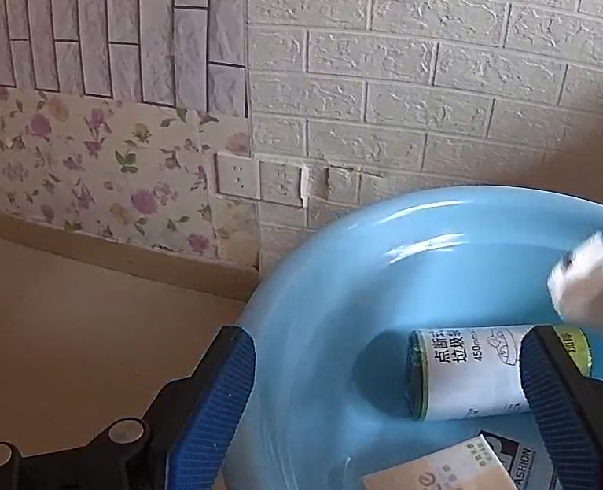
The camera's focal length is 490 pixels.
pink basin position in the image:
Not in this picture
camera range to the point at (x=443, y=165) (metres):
0.759
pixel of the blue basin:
(x=309, y=303)
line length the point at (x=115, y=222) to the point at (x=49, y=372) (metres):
0.380
